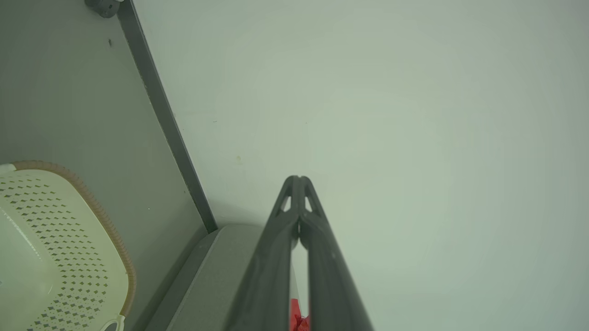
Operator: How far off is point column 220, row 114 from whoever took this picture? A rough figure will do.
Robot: The range from the camera to point column 220, row 114 is 60 cm.
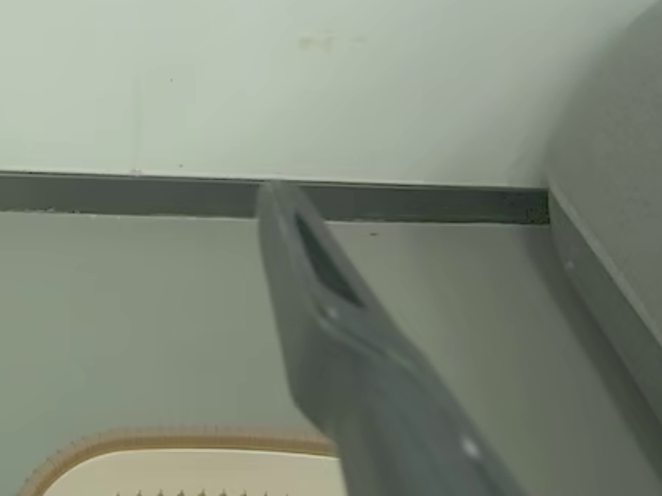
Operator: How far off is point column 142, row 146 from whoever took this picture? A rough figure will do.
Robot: The range from the camera to point column 142, row 146 is 73 cm.
